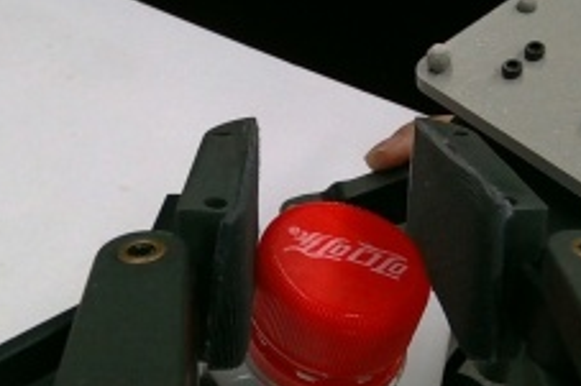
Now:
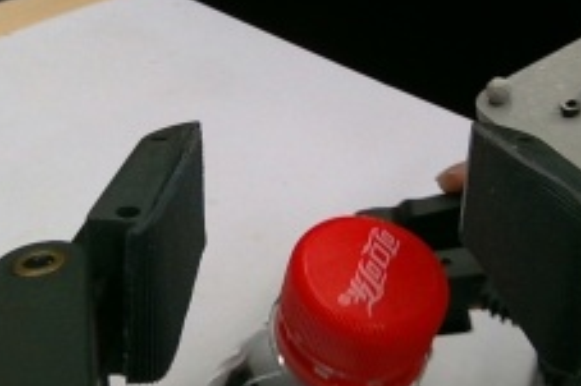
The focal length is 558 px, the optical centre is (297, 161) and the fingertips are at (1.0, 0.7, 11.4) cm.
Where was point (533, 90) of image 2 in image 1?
[472, 54]
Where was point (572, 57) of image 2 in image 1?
[501, 20]
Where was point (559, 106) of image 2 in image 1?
[500, 67]
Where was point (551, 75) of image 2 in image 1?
[486, 38]
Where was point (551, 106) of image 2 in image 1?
[492, 68]
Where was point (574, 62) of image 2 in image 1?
[505, 25]
